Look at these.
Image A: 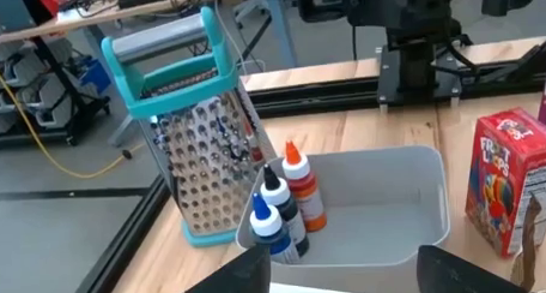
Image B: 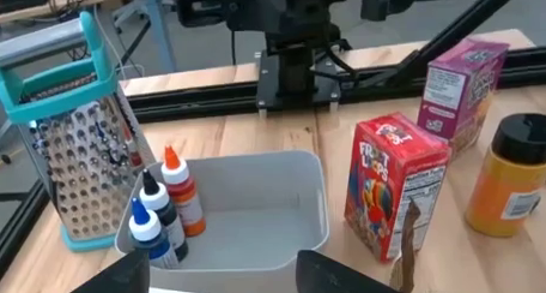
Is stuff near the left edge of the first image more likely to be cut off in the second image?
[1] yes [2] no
[1]
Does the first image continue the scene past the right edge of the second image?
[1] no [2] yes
[1]
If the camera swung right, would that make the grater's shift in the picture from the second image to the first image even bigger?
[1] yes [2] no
[2]
